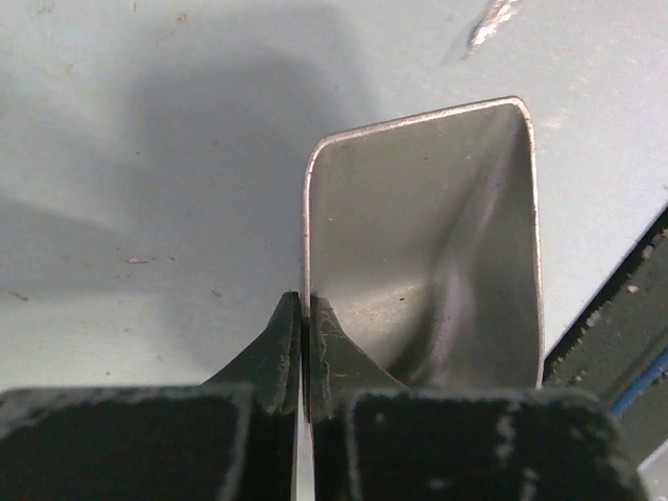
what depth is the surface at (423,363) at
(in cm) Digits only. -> 17.3
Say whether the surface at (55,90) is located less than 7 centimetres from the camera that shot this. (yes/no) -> no
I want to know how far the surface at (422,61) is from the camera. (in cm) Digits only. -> 13.4
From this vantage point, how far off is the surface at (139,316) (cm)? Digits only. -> 15.4
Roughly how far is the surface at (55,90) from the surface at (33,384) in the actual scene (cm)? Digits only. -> 10.7
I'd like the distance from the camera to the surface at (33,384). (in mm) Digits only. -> 157
